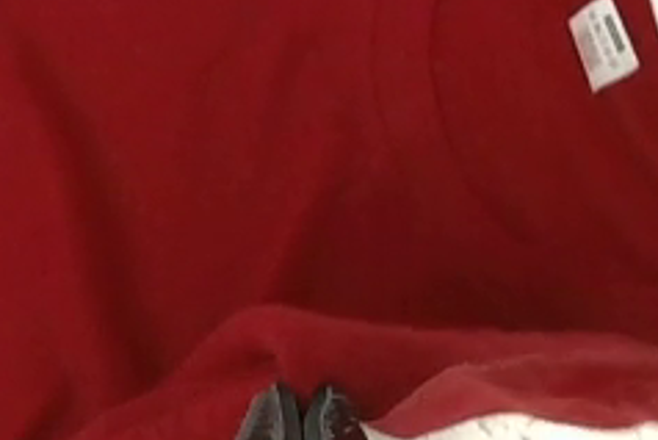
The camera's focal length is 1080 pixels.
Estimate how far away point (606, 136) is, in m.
0.360
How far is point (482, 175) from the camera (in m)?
0.364
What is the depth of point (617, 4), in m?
0.364
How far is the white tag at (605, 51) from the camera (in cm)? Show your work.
Actual size ≈ 2.8 cm
Opposite edges: (585, 5), (618, 81)
Apparent size = sqrt((618 - 585)^2 + (81 - 5)^2) = 83 px
Depth = focal length * actual size / apparent size = 1080 * 2.8 / 83 = 36.4 cm
